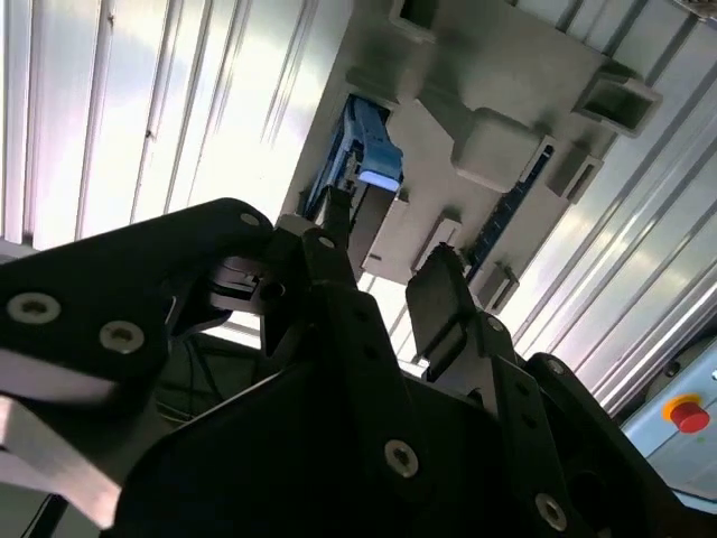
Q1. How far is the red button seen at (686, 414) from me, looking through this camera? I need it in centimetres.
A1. 41.6cm

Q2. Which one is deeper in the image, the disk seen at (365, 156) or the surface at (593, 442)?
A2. the disk seen at (365, 156)

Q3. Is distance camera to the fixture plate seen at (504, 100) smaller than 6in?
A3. no

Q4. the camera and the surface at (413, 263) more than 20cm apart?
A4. yes

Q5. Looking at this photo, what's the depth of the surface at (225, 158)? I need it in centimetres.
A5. 33.7cm

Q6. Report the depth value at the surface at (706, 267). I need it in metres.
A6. 0.400m

